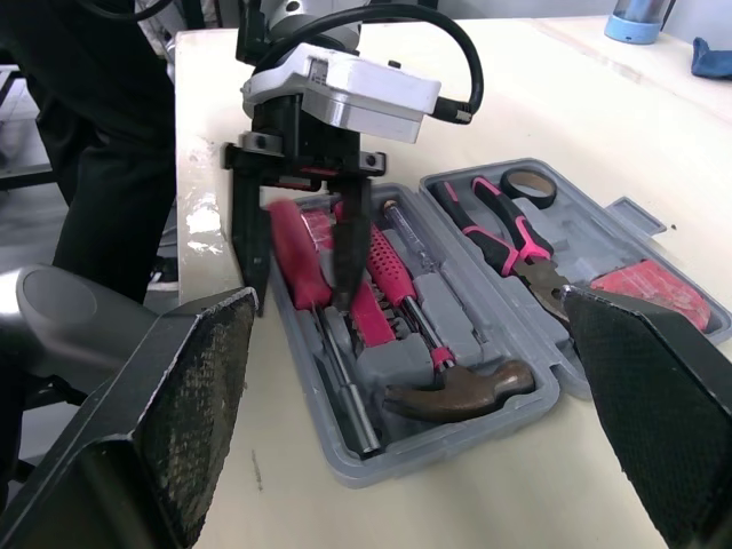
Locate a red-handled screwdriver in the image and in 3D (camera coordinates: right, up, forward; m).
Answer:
[294, 259], at (-0.042, 0.007, 0.271)

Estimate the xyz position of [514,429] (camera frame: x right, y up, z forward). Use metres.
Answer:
(0.077, -0.082, 0.231)

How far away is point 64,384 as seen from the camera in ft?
1.215

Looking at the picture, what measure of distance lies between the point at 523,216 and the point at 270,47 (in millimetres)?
199

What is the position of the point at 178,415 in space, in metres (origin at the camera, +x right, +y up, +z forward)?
(-0.026, -0.020, 0.063)

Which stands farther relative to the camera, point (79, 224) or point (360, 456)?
point (79, 224)

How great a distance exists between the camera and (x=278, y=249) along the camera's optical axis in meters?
0.281

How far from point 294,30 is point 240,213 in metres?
0.088

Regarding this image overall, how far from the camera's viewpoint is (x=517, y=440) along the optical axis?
0.746ft

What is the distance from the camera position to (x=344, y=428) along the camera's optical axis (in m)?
0.215

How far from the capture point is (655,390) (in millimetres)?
69

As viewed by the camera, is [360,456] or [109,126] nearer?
[360,456]

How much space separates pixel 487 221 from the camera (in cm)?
33.1

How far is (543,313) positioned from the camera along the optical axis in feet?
0.849

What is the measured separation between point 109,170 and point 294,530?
2.681 feet

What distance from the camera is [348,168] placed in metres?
0.221

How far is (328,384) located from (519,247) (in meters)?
0.157

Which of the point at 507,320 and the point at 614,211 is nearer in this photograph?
the point at 507,320
